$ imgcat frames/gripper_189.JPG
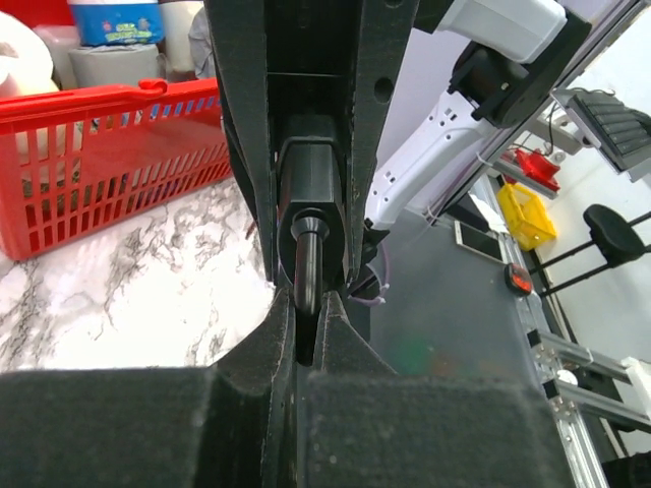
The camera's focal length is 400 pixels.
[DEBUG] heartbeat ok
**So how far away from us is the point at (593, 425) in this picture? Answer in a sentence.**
I'd estimate 896 mm.

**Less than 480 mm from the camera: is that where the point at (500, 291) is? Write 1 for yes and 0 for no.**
0

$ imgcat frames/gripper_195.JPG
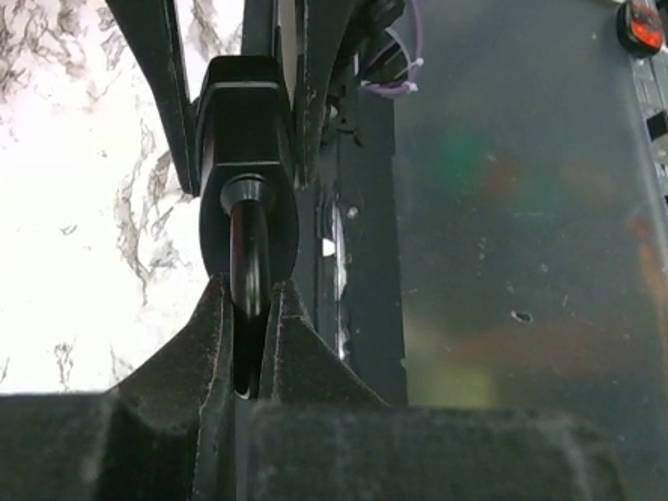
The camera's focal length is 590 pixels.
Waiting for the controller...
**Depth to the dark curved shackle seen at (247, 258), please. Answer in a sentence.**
It's roughly 127 mm from the lens.

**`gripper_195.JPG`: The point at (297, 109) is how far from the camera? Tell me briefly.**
168 mm, roughly.

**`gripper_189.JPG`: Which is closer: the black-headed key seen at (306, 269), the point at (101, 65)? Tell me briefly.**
The black-headed key seen at (306, 269).

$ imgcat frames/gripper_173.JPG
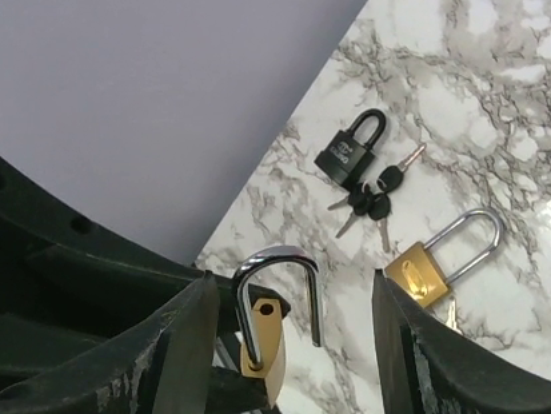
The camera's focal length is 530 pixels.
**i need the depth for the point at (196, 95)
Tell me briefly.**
About 641 mm from the camera.

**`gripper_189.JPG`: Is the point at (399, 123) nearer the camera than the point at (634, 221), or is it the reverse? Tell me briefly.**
The point at (399, 123), it seems.

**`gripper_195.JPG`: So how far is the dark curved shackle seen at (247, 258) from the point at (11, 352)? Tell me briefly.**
approx 332 mm

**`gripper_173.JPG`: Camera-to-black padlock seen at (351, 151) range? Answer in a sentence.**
I'd estimate 552 mm.

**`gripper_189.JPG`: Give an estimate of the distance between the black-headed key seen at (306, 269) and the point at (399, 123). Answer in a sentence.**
I'd say 707 mm.

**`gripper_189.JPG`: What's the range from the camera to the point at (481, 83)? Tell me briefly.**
Somewhere near 442 mm.

